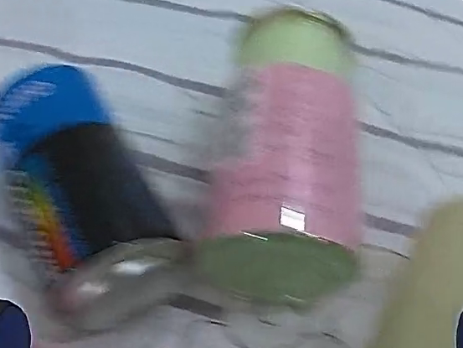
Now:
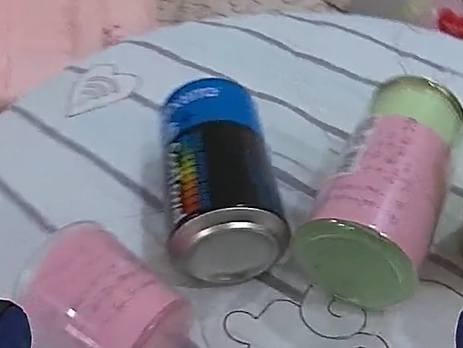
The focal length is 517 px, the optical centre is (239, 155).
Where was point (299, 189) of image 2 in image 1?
[176, 173]
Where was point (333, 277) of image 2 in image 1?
[254, 281]
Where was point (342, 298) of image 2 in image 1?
[268, 299]
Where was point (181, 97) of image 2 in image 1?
[9, 104]
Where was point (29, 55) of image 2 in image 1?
out of view
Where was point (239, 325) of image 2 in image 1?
out of view
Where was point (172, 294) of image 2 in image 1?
out of view
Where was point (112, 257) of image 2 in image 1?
out of view
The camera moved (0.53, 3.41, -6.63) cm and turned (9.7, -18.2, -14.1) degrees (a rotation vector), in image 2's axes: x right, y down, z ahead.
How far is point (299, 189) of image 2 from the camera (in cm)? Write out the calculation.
Same point in image 1: (176, 173)
Lens distortion: small
With the camera's turn undone = (176, 173) rotated by (-9.7, 18.2, 14.1) degrees = (327, 267)
Parallax in y = 267 - 189 = 78 px
Pixels from centre = 267 - 155 = 112 px
Depth = (focal length * move down - pixels from centre * move ahead) / parallax = (517 * 3.41 - 112 * (-6.63)) / 78 = (1762.97 - (-742.56)) / 78 = 2505.53 / 78 = 32.1 cm
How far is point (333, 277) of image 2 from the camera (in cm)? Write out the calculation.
Same point in image 1: (254, 281)
Lens distortion: small
With the camera's turn undone = (254, 281) rotated by (-9.7, 18.2, 14.1) degrees = (383, 410)
Parallax in y = 410 - 277 = 133 px
Pixels from centre = 410 - 155 = 255 px
Depth = (focal length * move down - pixels from centre * move ahead) / parallax = (517 * 3.41 - 255 * (-6.63)) / 133 = (1762.97 - (-1690.65)) / 133 = 3453.62 / 133 = 26.0 cm
